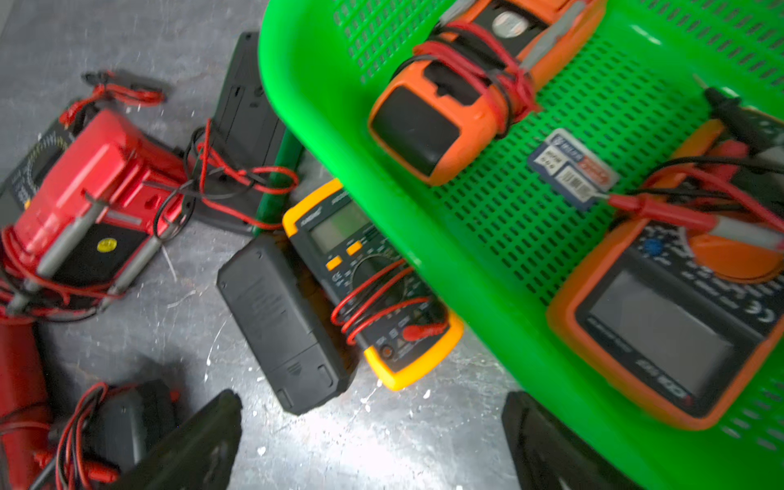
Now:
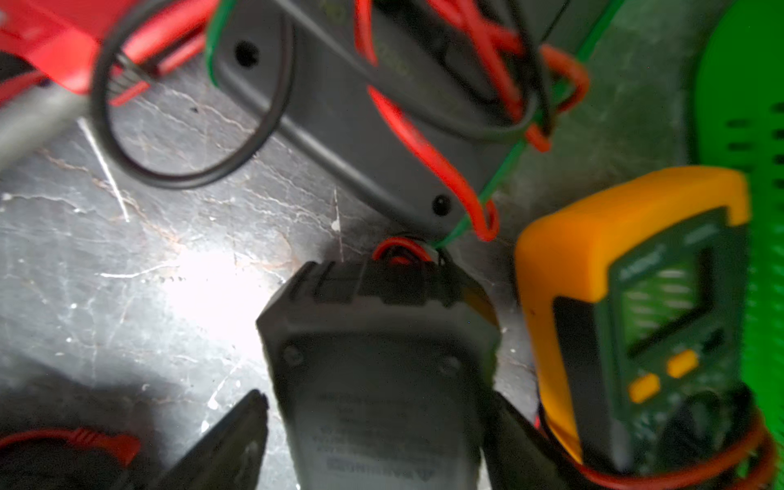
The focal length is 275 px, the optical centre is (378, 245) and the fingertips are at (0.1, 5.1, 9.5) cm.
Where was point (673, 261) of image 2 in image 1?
[332, 211]
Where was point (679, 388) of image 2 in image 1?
[356, 258]
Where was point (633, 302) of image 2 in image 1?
[319, 232]
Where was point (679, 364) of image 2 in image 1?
[352, 249]
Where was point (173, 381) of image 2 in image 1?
[192, 353]
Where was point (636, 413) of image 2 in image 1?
[332, 274]
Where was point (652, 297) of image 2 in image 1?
[333, 228]
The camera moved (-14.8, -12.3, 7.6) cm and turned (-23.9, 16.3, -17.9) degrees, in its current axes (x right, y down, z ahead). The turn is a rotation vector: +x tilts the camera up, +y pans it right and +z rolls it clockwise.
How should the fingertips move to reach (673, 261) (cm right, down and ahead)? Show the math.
Match in image 1: (332, 211)
Lens distortion: small
Without the rotation = (332, 211) rotated by (23.9, -16.3, 17.9) degrees = (267, 39)
Parallax in x = 267 - 673 = -406 px
Pixels from centre = 267 - 378 = -111 px
Depth = (focal length · move right - pixels from centre · move ahead) / parallax = (275 · (-14.8) - (-111) · 7.6) / (-406) = (-4070 - (-843.6)) / (-406) = -3226.4 / (-406) = 7.9 cm
Right of the camera = (x - centre x) · depth / focal length = (673 - 378) · 7.9 / 275 = 8.5 cm
Down from the camera = (y - centre y) · depth / focal length = (261 - 245) · 7.9 / 275 = 0.5 cm
Offset = (right, down, depth) - fingertips = (8.5, 0.5, 7.9) - (0.1, 5.1, 9.5) = (8.4, -4.6, -1.6) cm
Would closing now pinch that exact spot? no
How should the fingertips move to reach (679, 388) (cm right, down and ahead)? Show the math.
Match in image 1: (356, 258)
Lens distortion: small
Without the rotation = (356, 258) rotated by (23.9, -16.3, 17.9) degrees = (285, 114)
Parallax in x = 285 - 679 = -394 px
Pixels from centre = 285 - 378 = -93 px
Depth = (focal length · move right - pixels from centre · move ahead) / parallax = (275 · (-14.8) - (-93) · 7.6) / (-394) = (-4070 - (-706.8)) / (-394) = -3363.2 / (-394) = 8.5 cm
Right of the camera ≈ 9.4 cm
Down from the camera ≈ 4.1 cm
Offset = (right, down, depth) - fingertips = (9.4, 4.1, 8.5) - (0.1, 5.1, 9.5) = (9.3, -1.0, -1.0) cm
Would closing now pinch that exact spot? no
